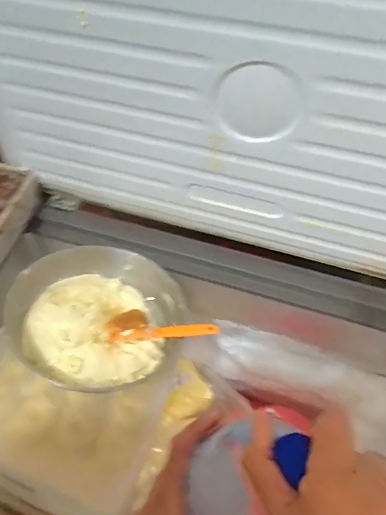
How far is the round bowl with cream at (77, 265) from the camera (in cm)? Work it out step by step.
Endpoints: (2, 318), (187, 318)
True size ≈ 29.9 cm
Apparent size = 187 − 2 = 185 px
Focal length ≈ 400 px
Depth = focal length × true size ÷ apparent size = 400 × 29.9 ÷ 185 = 64.6 cm
